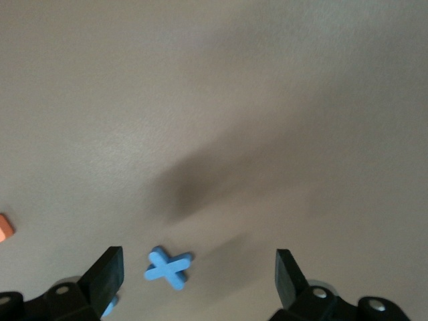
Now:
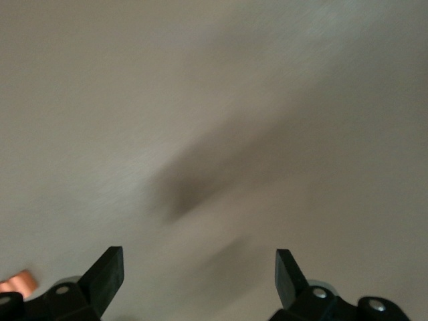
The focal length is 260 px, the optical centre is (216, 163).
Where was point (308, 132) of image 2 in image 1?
[323, 77]
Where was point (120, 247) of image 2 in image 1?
on the gripper
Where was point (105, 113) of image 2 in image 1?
[102, 40]
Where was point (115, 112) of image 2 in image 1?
[113, 40]
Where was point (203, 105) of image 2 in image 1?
[210, 39]
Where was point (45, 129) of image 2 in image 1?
[34, 54]
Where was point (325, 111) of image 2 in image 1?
[344, 55]
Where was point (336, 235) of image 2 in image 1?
[342, 195]
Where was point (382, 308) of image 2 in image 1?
on the gripper
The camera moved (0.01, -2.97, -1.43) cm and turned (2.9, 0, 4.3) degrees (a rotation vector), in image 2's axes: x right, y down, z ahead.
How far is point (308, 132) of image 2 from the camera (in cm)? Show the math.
Same point in image 1: (323, 77)
Lens distortion: small
With the camera's turn undone = (323, 77) rotated by (-2.9, 0, -4.3) degrees = (315, 84)
Disparity in y = 84 - 132 = -48 px
Pixels from centre = 84 - 163 = -79 px
Depth = (focal length · move down - pixels from centre · move ahead) / disparity = (260 · (-2.97) - (-79) · (-1.43)) / (-48) = (-772.2 - 112.97) / (-48) = -885.17 / (-48) = 18.4 cm
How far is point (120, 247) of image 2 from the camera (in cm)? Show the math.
Same point in image 1: it moves with the camera, so can't triangulate
Estimated depth ≈ 15.5 cm
